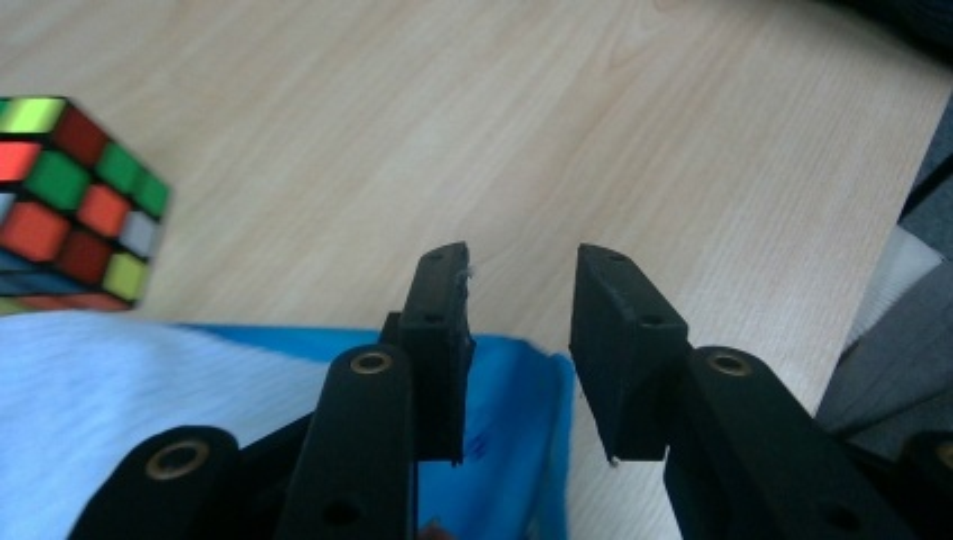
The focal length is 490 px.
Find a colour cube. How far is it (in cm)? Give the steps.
Location: (84, 199)
Opposite edges: (84, 113), (84, 307)
Size in pixels = 307 - 113 = 194 px
True size ≈ 6.9 cm
Distance = focal length × true size / size in pixels = 490 × 6.9 / 194 = 17.4 cm
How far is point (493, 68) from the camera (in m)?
0.228
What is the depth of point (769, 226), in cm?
18.2
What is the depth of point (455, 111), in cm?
21.8
